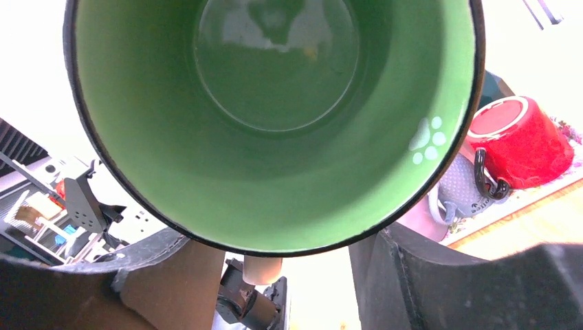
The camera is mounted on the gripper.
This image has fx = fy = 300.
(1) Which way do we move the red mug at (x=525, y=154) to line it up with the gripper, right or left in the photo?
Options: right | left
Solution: left
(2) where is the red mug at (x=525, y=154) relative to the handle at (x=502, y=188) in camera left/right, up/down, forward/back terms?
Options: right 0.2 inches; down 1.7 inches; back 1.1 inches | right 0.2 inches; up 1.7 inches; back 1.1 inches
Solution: right 0.2 inches; up 1.7 inches; back 1.1 inches
